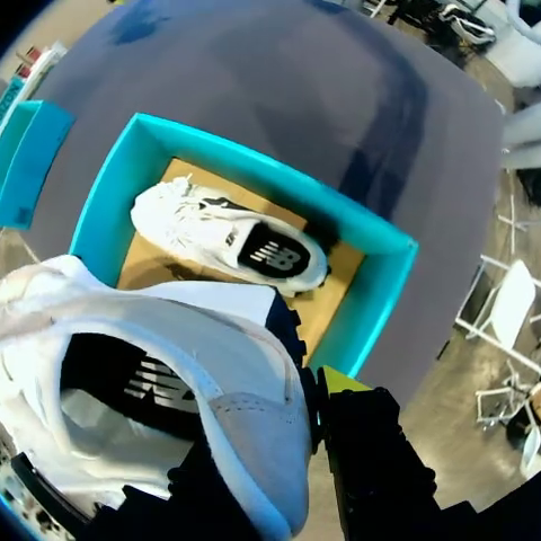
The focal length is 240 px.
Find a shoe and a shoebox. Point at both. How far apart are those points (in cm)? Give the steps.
Shoe: at (193, 220), depth ≈ 24.6 cm
Shoebox: at (345, 312), depth ≈ 32.9 cm
Difference across the image ≈ 21.7 cm
Depth difference = 32.9 - 24.6 = 8.3 cm
Distance = √(difference across the image² + depth difference²) = √(21.7² + 8.3²) = 23.2 cm
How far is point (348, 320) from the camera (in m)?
0.303
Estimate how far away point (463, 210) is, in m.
0.384
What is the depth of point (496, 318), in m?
0.793
